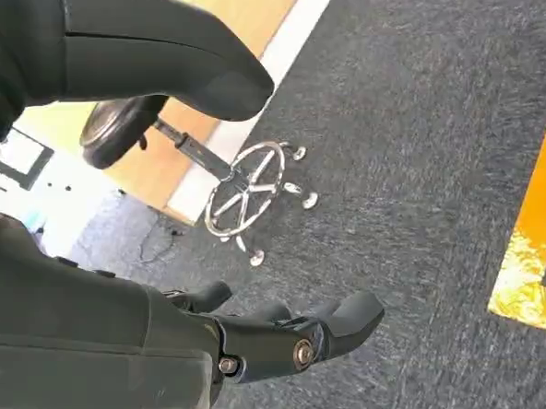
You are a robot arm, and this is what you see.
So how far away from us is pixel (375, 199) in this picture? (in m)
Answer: Maybe 0.849 metres.
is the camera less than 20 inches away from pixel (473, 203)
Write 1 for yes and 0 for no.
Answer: 0
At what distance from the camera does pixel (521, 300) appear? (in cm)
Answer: I'd say 56.8 centimetres.
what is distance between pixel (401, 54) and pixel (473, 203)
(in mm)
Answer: approx 498 millimetres
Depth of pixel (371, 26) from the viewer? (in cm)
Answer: Around 116.7 centimetres.
